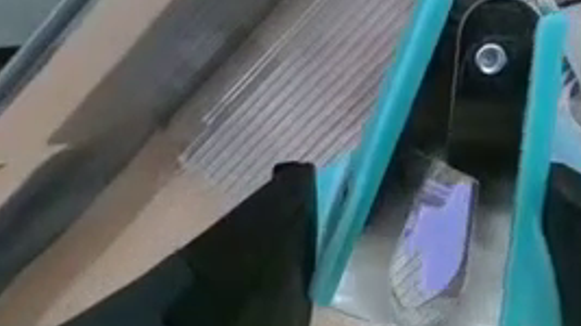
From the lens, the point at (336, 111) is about 0.22 m away.
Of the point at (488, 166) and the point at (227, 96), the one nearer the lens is the point at (488, 166).
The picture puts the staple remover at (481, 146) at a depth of 0.11 m.
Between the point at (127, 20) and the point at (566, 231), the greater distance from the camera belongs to the point at (127, 20).
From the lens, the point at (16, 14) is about 1.16 m away.
